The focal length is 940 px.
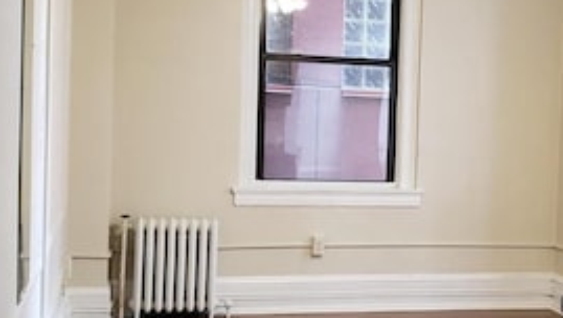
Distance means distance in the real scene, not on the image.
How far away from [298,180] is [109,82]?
1.38 m

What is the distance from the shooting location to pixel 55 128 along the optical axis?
4479 millimetres

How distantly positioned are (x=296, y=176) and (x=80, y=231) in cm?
144

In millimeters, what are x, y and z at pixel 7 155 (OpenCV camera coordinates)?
(-608, -7, 2239)

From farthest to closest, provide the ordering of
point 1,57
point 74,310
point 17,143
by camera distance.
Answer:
1. point 74,310
2. point 17,143
3. point 1,57

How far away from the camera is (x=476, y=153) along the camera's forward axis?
257 inches

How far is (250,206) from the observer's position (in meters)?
6.29

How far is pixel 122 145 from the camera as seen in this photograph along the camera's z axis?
242 inches

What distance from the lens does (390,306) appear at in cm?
645

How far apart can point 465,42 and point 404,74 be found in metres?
0.49

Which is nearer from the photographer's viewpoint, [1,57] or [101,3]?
[1,57]

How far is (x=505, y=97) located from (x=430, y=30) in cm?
73

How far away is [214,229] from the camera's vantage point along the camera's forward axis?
19.6ft

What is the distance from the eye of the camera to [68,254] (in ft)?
18.8

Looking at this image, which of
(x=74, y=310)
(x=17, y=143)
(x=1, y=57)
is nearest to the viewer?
(x=1, y=57)

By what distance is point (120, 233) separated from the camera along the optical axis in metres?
6.07

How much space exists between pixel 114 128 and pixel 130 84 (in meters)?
0.29

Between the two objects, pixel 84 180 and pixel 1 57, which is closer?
pixel 1 57

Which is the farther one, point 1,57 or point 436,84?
point 436,84

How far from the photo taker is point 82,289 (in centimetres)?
582

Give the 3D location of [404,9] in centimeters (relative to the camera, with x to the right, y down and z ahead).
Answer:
(84, -102, 640)

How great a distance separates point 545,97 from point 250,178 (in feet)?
7.10

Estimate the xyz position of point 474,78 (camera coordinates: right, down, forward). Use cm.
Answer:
(134, -57, 648)
